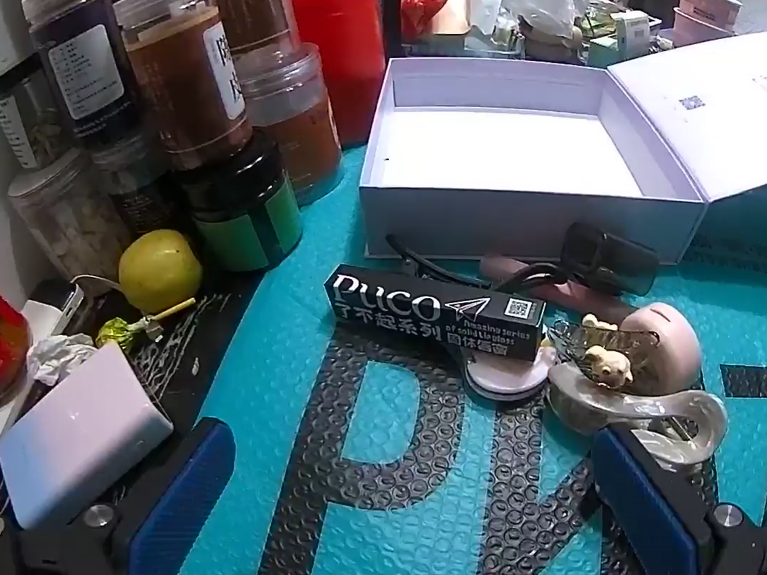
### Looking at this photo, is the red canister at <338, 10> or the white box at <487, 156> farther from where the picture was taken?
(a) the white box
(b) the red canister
a

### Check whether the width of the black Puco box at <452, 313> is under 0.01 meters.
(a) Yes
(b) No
b

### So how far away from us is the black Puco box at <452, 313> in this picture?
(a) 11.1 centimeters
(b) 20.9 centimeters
b

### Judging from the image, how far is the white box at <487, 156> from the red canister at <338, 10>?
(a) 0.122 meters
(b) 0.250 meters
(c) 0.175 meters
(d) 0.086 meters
c

